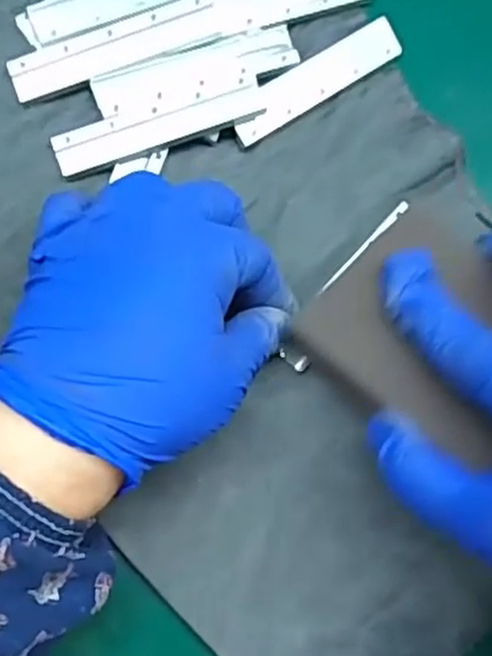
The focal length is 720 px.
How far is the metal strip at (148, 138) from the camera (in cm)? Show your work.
Opposite edges: (58, 165), (265, 99)
Actual span ~ 8.4 cm
Apparent span = sqrt((265 - 58)**2 + (165 - 99)**2) = 217 px
Depth = focal length * actual span / apparent span = 720 * 8.4 / 217 = 27.9 cm
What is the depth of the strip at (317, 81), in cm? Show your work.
Opposite edges: (234, 130), (394, 33)
Actual span ~ 7.6 cm
Apparent span = sqrt((394 - 234)**2 + (130 - 33)**2) = 187 px
Depth = focal length * actual span / apparent span = 720 * 7.6 / 187 = 29.3 cm
